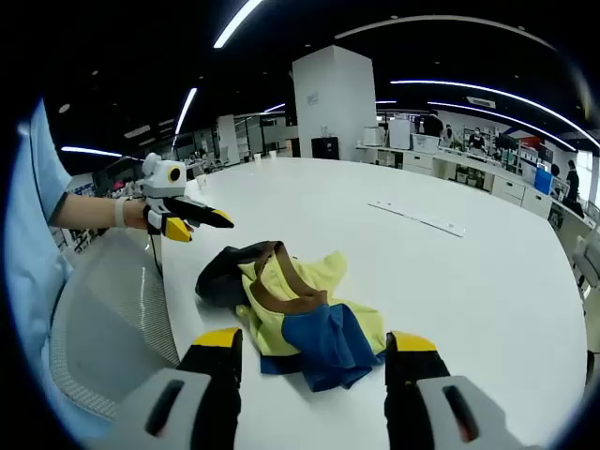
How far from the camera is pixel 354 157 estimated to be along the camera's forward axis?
2.804 meters

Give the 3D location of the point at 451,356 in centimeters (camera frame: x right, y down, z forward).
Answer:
(16.4, 13.6, 15.6)

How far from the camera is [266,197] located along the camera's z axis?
69.5cm

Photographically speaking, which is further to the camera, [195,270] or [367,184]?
[367,184]

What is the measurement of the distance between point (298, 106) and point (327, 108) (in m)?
0.641

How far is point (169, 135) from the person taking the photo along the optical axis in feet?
14.336

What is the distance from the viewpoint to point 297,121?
9.975ft

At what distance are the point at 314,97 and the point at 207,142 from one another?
3851 millimetres

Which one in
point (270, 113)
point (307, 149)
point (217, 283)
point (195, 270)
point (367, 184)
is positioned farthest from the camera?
point (270, 113)

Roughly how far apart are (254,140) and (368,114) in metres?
3.643

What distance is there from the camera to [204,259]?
37.8cm

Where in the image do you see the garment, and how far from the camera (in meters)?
(291, 305), 0.200 meters

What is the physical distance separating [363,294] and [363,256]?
0.095 metres

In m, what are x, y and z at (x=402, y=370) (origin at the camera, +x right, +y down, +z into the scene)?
(0.040, 0.056, 0.065)

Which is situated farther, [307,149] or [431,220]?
[307,149]

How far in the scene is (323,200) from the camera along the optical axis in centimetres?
61.6

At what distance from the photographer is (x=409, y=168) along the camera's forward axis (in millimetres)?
2044

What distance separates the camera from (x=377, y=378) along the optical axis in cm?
15.9
